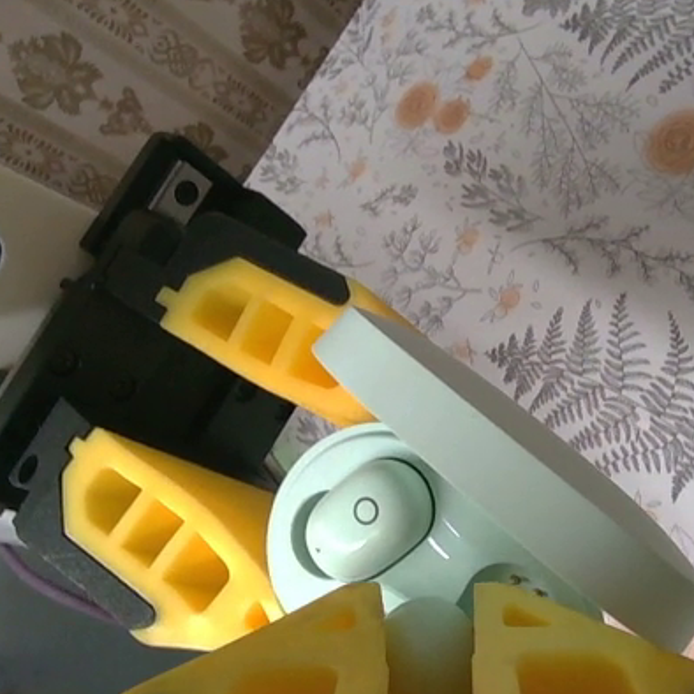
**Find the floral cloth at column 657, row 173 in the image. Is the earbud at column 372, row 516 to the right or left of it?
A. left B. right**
A

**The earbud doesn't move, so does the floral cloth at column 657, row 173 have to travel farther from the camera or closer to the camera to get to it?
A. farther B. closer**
B

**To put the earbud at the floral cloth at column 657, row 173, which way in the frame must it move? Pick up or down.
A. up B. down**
A

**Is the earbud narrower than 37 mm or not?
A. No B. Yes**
B

